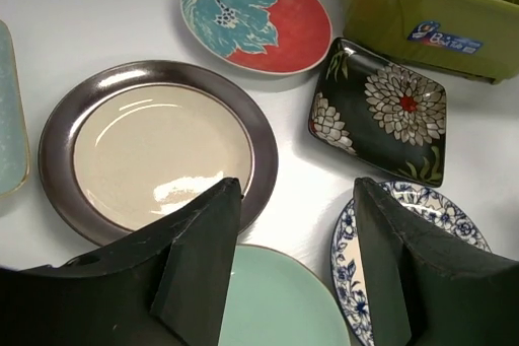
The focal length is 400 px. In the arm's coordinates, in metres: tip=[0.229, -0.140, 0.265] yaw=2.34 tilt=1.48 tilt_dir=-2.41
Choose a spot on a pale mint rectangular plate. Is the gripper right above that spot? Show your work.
Pale mint rectangular plate: at (5, 129)
Where the gripper would land: (208, 310)
Gap right in the image ≈ -0.206 m
Gap up in the image ≈ 0.141 m
Image right, in the arm's axes = (cos(yaw), sin(yaw)) = (cos(2.34), sin(2.34)) = (-0.696, 0.718)
Image up, in the arm's axes = (-sin(yaw), cos(yaw)) = (-0.718, -0.696)
Move = gap right × image right + gap up × image up = -0.206 × (-0.696, 0.718) + 0.141 × (-0.718, -0.696) = (0.042, -0.246) m
Goal = tip + move = (0.229, -0.140) + (0.042, -0.246) = (0.271, -0.386) m
Length of the move = √(0.042² + (-0.246)²) = 0.250 m
Lined up (within 0.02 m)? 0.250 ≥ 0.02, so no
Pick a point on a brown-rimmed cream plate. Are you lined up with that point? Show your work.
Brown-rimmed cream plate: at (147, 134)
Where the gripper would land: (208, 310)
Gap right in the image ≈ -0.087 m
Gap up in the image ≈ 0.166 m
Image right, in the arm's axes = (cos(yaw), sin(yaw)) = (cos(2.34), sin(2.34)) = (-0.696, 0.718)
Image up, in the arm's axes = (-sin(yaw), cos(yaw)) = (-0.718, -0.696)
Move = gap right × image right + gap up × image up = -0.087 × (-0.696, 0.718) + 0.166 × (-0.718, -0.696) = (-0.059, -0.178) m
Goal = tip + move = (0.229, -0.140) + (-0.059, -0.178) = (0.170, -0.318) m
Length of the move = √((-0.059)² + (-0.178)²) = 0.188 m
Lined up (within 0.02 m)? 0.188 ≥ 0.02, so no
